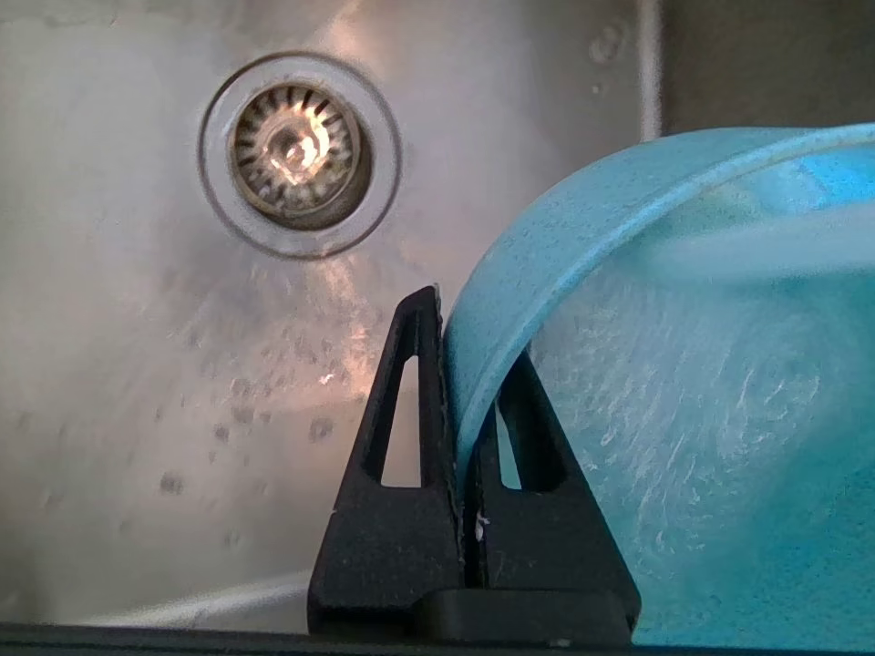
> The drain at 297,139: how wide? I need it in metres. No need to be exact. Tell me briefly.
0.12 meters
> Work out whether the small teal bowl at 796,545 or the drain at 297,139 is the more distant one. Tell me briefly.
It's the drain.
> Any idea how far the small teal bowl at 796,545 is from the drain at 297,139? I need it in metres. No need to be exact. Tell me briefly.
Roughly 0.32 meters in a straight line.
